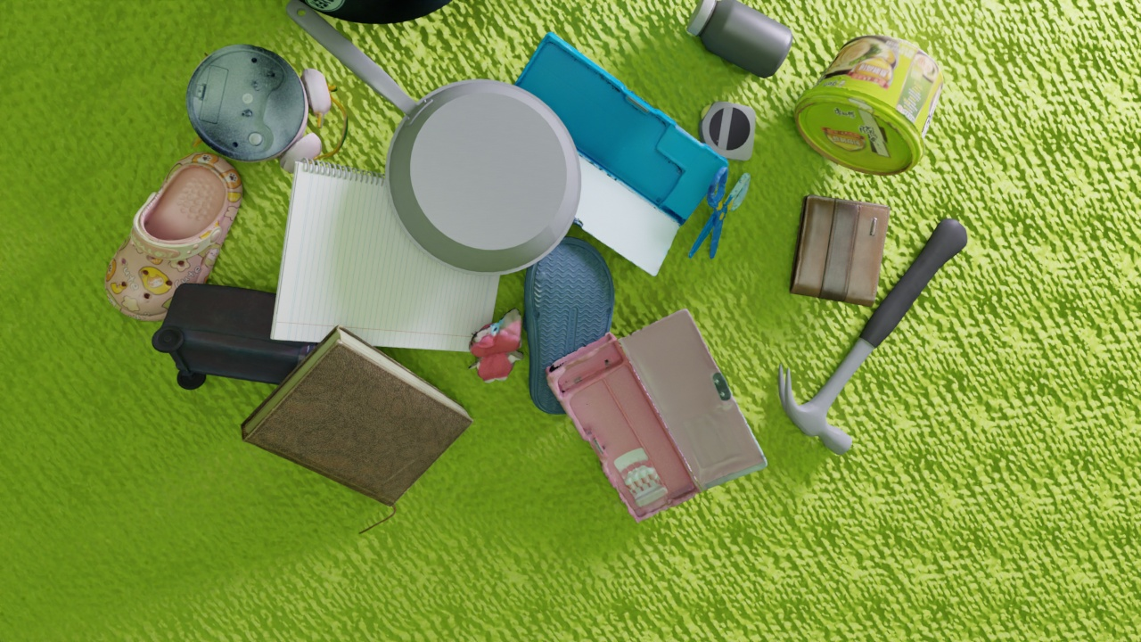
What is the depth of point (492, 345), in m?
0.895
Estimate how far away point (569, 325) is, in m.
0.898
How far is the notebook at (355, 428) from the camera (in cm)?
87.4
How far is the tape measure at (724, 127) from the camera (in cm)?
93.7
